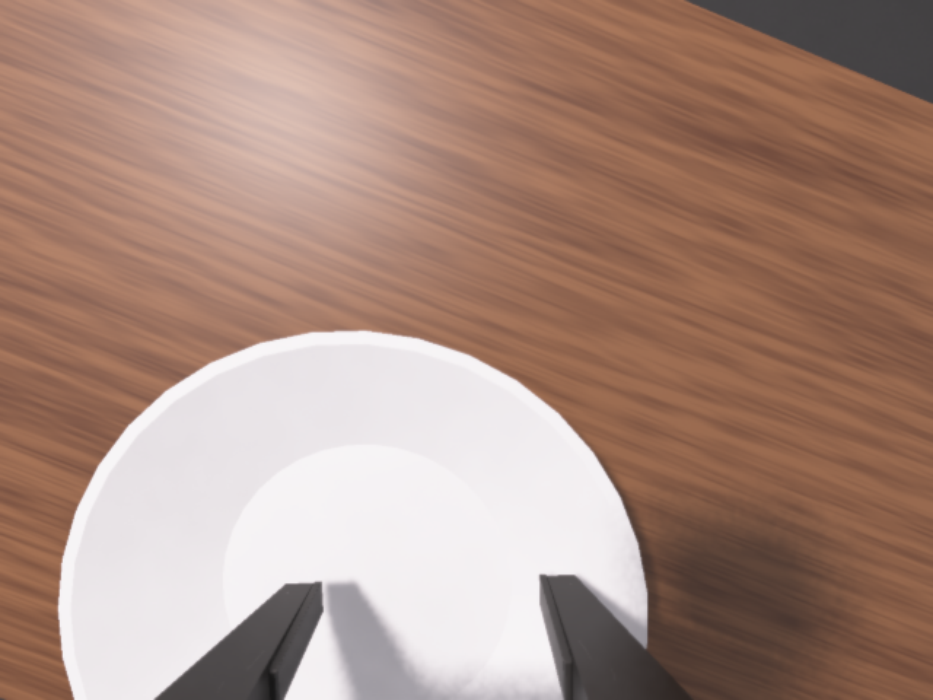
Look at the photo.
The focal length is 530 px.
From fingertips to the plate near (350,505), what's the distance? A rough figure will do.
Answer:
33 millimetres.
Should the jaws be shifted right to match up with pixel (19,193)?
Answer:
No.
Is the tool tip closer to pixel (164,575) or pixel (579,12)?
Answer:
Pixel (164,575).
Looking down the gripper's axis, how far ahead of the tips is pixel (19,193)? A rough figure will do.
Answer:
21 millimetres.
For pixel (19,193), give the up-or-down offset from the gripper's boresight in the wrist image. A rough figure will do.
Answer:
Up: 104 millimetres.
